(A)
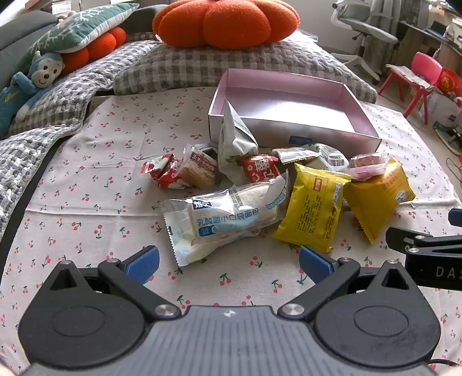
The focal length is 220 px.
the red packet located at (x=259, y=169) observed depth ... 0.215 m
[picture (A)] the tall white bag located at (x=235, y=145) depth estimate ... 0.200 m
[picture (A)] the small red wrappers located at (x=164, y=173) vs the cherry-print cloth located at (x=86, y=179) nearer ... The small red wrappers
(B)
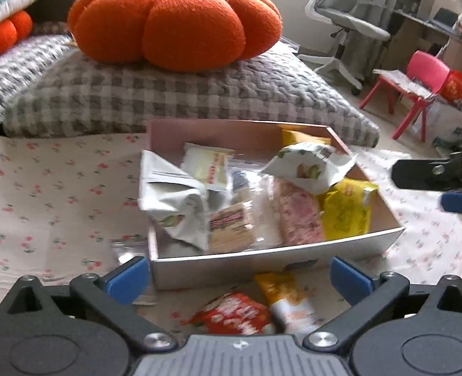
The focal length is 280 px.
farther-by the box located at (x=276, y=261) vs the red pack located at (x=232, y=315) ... 0.035 m
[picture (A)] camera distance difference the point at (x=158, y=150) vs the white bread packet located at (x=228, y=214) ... 0.112 m
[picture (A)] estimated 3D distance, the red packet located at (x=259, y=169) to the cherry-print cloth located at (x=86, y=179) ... 0.252 m
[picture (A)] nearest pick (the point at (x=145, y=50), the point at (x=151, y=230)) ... The point at (x=151, y=230)
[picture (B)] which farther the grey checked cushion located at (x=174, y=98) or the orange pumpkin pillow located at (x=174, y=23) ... The grey checked cushion
